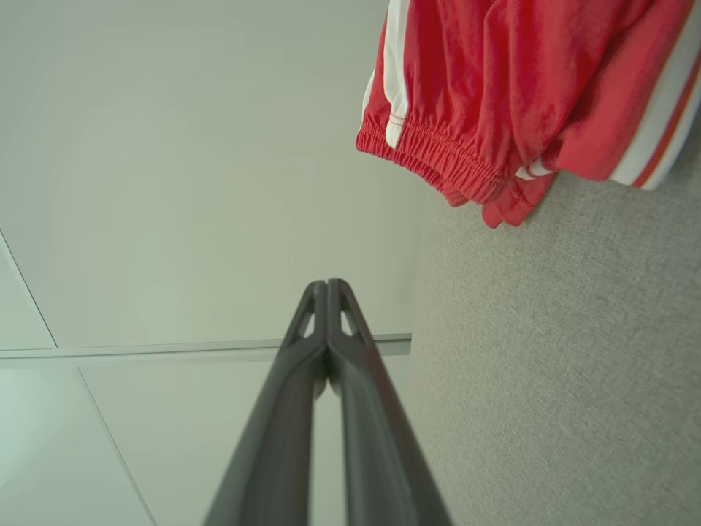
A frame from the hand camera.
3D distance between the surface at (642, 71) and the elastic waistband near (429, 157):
3 inches.
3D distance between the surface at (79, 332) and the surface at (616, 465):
26 inches.
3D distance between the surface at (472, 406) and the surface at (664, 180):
7 inches.
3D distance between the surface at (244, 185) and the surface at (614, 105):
16 inches.
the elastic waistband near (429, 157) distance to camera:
7 inches.
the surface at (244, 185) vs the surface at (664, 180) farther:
The surface at (244, 185).
